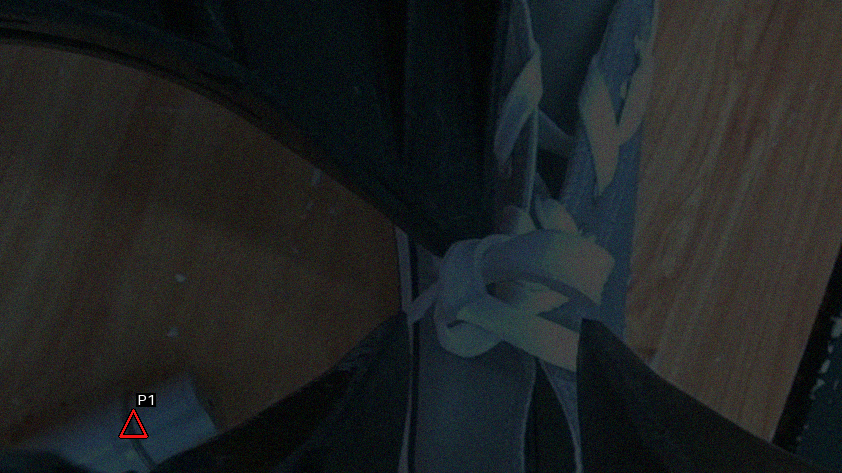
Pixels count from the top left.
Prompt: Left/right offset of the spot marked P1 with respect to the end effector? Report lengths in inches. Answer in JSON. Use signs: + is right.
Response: {"right_in": -4.2}

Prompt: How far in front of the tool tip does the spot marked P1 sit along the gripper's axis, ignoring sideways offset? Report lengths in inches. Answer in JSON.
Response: {"result_in": 0.3}

